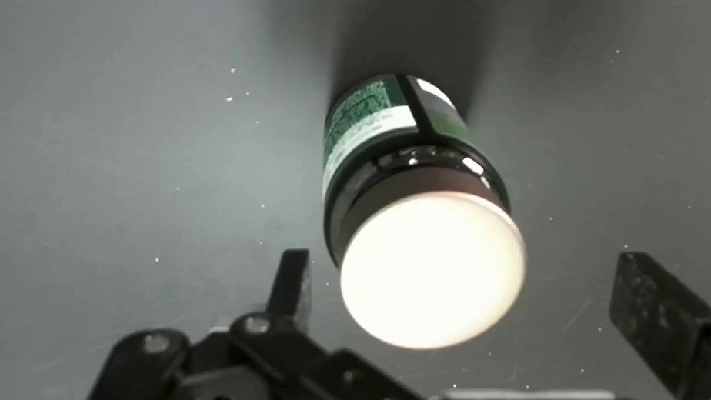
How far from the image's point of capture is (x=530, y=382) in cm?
35.2

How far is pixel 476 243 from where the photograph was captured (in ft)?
0.530

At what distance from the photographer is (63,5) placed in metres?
0.239

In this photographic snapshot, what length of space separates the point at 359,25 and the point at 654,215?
0.612ft

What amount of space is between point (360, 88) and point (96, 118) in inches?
4.84

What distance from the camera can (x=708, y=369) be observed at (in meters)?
0.094

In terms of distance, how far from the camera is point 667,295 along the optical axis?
0.436 feet

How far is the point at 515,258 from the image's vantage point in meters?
0.164

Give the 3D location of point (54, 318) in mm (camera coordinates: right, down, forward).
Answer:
(-167, 66, 313)

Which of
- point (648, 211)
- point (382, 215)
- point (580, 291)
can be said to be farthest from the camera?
point (580, 291)

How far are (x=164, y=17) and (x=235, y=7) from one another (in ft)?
0.101

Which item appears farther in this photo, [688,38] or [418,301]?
[688,38]

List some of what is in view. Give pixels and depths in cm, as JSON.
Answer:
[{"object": "cap", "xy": [432, 271], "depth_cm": 16.5}]

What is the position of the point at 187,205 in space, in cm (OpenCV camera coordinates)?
(-8.4, 0.3, 28.5)

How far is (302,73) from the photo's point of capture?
0.842 feet

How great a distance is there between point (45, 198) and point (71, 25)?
0.088 metres

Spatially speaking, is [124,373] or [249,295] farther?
[249,295]

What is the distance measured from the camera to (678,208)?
0.299m
